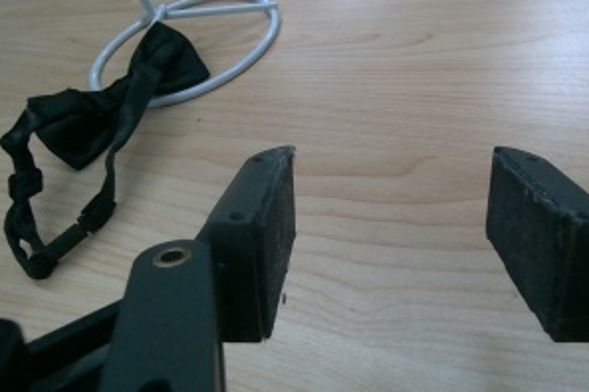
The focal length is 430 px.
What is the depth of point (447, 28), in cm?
25.6
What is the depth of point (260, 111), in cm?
23.7
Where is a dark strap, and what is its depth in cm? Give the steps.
Location: (82, 123)
Edges: (8, 244), (163, 24)
Apparent size = √((163 - 8)² + (244 - 24)²) = 269 px
Real size ≈ 14.6 cm
Distance from the camera = focal length · real size / apparent size = 430 · 14.6 / 269 = 23.3 cm
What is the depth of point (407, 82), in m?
0.230
